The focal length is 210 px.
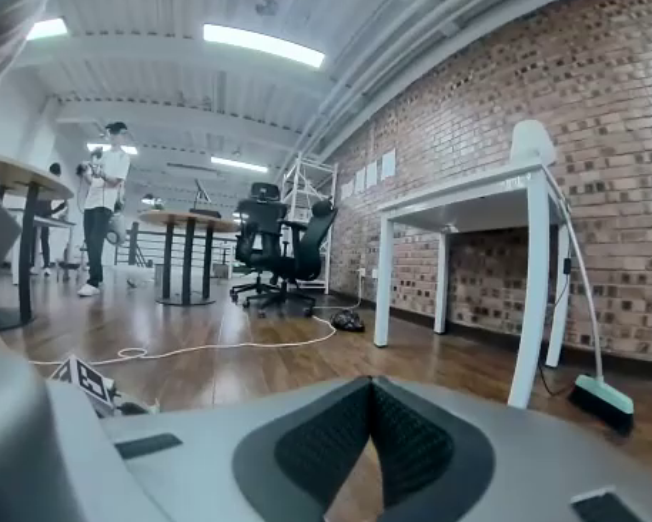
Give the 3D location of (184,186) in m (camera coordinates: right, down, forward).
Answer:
(-3.828, -1.957, 5.364)

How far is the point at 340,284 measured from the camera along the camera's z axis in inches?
107.31

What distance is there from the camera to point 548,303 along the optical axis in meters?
0.66

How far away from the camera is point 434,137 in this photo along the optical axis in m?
1.40

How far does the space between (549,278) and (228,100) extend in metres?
4.33

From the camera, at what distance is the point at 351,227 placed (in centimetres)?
252.6

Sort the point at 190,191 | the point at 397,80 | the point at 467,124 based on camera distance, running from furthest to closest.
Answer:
the point at 190,191 > the point at 397,80 > the point at 467,124

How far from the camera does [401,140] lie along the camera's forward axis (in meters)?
1.77

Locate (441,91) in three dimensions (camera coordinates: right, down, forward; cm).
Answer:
(86.2, -140.7, 132.1)

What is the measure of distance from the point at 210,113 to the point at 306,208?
2.41 m

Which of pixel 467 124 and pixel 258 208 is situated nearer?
pixel 467 124

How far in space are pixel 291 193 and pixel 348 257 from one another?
4.038 feet

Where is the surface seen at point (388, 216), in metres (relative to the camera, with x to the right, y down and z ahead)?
(0.305, -0.226, 1.020)

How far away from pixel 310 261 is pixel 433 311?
103.1cm

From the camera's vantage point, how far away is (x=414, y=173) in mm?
1599

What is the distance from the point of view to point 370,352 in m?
0.97

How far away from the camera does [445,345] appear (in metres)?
1.00

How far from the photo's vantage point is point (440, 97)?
1.34 meters

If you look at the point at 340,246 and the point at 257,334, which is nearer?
the point at 257,334

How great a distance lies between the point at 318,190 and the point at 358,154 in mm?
1302

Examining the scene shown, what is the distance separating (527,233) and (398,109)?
177.5cm

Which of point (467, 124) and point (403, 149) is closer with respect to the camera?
point (467, 124)

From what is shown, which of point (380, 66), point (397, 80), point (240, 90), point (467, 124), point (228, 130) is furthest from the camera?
point (228, 130)
